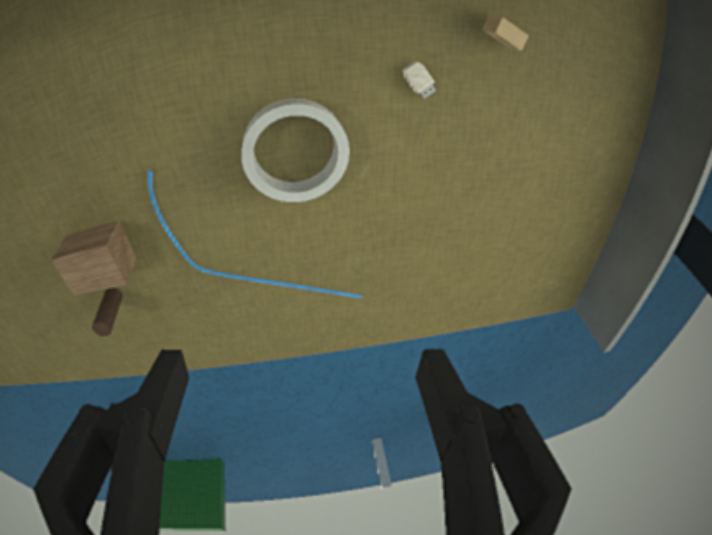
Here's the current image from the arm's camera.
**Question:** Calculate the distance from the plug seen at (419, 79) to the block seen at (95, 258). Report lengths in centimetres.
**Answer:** 35 centimetres

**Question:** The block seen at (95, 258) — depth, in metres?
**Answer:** 0.29 metres

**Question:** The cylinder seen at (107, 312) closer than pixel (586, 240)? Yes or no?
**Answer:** yes

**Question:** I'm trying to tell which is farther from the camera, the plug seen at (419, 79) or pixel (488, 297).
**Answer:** pixel (488, 297)

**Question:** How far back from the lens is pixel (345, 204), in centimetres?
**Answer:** 38 centimetres

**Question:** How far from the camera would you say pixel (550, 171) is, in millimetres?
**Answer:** 402 millimetres

